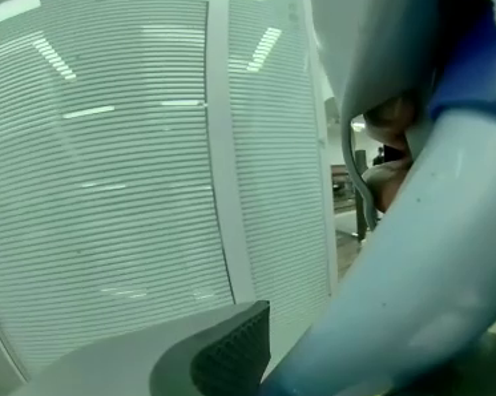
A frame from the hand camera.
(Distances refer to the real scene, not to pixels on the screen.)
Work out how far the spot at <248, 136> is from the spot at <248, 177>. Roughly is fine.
roughly 17 centimeters

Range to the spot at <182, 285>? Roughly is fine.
Roughly 77 centimeters.

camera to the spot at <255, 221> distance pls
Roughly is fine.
83 centimeters.

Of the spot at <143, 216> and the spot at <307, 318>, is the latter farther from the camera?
Yes.

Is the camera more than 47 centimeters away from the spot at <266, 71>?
Yes.

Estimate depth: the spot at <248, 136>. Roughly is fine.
It's roughly 81 centimeters from the lens.

